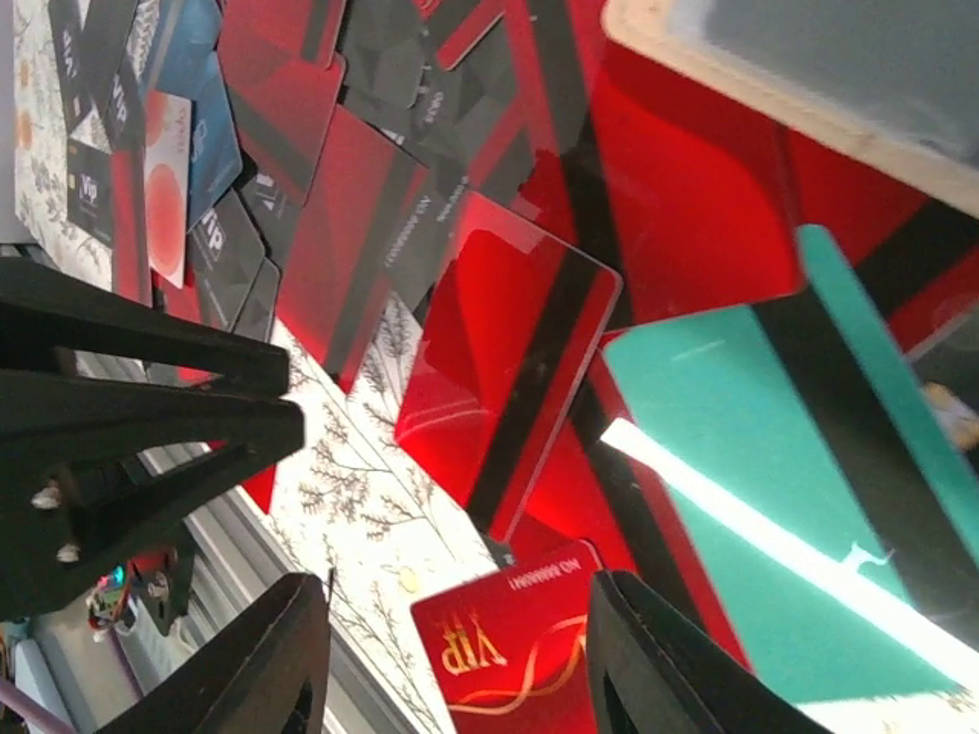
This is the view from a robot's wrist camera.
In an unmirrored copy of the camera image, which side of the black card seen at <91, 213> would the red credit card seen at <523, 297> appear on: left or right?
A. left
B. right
B. right
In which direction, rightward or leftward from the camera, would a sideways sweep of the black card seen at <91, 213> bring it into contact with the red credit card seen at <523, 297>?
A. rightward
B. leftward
A. rightward
